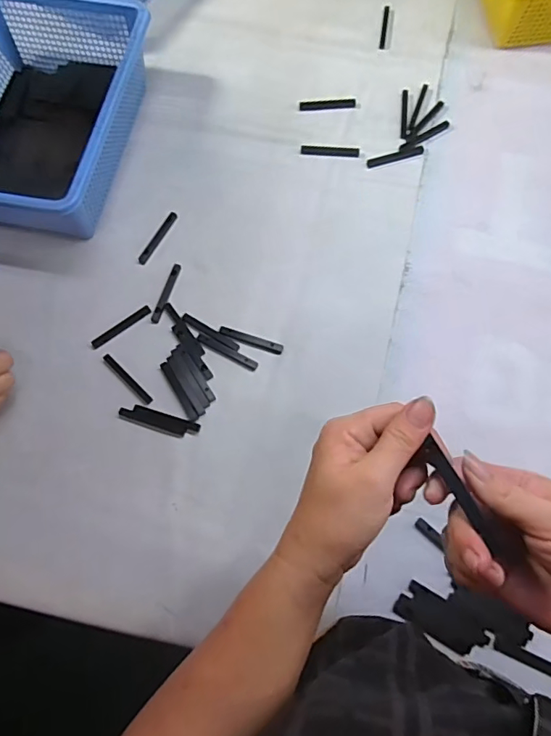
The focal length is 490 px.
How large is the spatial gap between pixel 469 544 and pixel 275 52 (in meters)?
0.714

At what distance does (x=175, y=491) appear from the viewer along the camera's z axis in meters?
0.511

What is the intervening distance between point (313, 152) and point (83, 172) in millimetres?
290

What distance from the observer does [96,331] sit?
571 millimetres

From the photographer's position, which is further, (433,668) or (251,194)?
(251,194)

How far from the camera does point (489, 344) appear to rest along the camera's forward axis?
0.558 metres

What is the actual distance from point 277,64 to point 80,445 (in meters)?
0.581

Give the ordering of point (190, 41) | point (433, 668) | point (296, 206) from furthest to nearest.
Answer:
point (190, 41), point (296, 206), point (433, 668)

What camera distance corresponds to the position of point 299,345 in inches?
21.98

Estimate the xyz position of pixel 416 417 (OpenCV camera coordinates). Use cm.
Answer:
(8.0, 2.8, 27.8)

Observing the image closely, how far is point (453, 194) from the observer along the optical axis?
62.0 cm

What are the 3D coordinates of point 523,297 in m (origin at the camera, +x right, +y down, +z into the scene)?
(0.292, -0.082, 0.578)

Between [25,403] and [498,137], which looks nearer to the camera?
[25,403]

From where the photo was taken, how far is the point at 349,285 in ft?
1.927

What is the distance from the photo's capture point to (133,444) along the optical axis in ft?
1.717

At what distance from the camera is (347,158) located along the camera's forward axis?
2.104 feet

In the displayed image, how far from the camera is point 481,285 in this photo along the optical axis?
1.905 feet

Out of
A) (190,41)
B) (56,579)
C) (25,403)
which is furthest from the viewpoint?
(190,41)

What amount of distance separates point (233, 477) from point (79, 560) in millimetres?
170

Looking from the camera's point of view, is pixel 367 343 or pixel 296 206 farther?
pixel 296 206

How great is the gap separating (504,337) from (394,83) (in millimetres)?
387

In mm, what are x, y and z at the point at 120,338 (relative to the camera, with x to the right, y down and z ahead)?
(-179, -34, 568)

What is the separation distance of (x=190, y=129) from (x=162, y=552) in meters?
0.524
